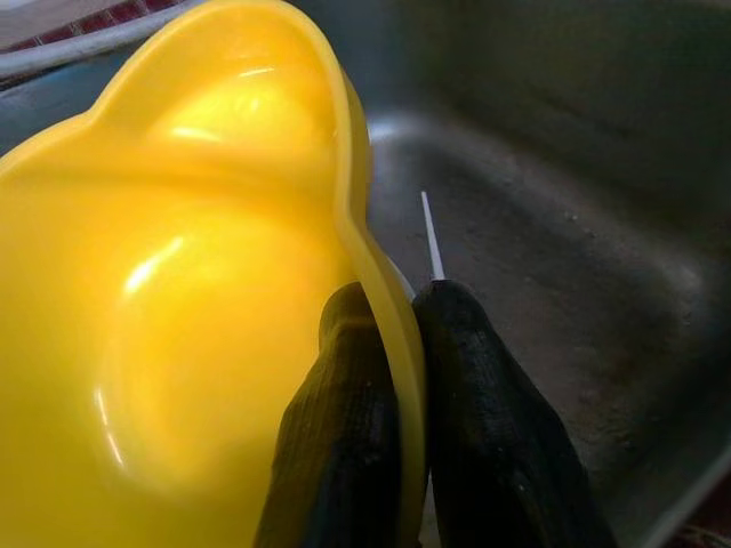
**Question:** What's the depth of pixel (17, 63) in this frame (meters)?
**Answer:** Estimated at 0.232 m.

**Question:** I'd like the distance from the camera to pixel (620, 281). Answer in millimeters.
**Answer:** 286 mm or so.

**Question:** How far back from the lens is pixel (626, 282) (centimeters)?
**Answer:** Its depth is about 28.5 cm.

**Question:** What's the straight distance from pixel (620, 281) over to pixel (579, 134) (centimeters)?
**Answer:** The distance is about 9.8 cm.

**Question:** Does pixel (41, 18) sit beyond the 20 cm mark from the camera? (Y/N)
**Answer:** Y

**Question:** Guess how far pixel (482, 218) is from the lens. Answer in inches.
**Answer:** Approximately 12.8 in.

